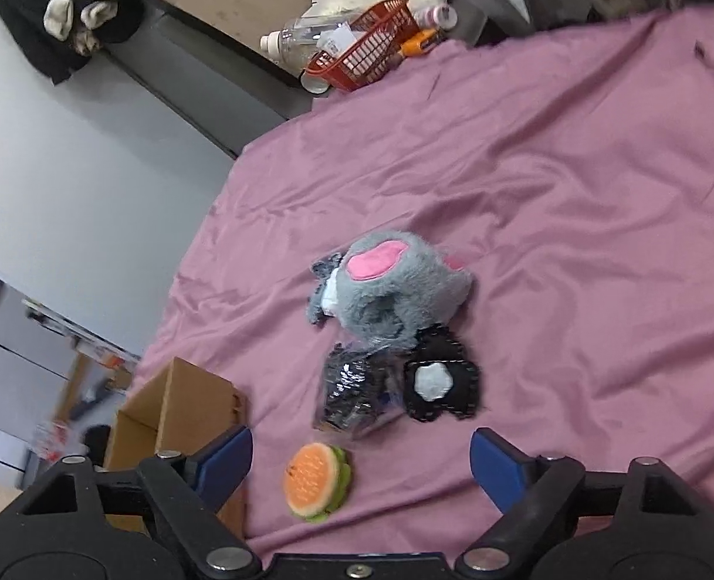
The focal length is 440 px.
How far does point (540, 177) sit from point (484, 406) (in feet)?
0.592

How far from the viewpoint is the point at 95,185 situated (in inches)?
52.97

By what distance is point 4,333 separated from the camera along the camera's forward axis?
1.873 meters

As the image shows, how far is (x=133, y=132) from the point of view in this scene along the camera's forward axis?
143.2 centimetres

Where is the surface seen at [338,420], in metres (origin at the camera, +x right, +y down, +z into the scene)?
(-0.012, 0.088, 0.286)

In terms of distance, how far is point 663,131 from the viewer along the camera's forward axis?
270mm

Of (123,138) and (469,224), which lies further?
(123,138)

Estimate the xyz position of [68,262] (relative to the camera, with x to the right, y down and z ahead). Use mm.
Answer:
(-1001, -117, 1292)

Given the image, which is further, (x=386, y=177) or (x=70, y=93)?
(x=70, y=93)

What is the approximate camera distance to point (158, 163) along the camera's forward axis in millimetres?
1522

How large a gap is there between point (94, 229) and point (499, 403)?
5.010 ft

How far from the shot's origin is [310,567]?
5.3cm

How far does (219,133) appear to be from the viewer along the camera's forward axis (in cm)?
165.2

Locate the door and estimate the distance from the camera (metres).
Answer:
(63,156), 1.241 metres

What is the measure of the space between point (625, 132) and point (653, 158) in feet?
0.127

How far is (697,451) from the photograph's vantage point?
16.2 cm

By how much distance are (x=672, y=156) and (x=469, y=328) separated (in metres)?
0.208

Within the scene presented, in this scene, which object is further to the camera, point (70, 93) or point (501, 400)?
point (70, 93)
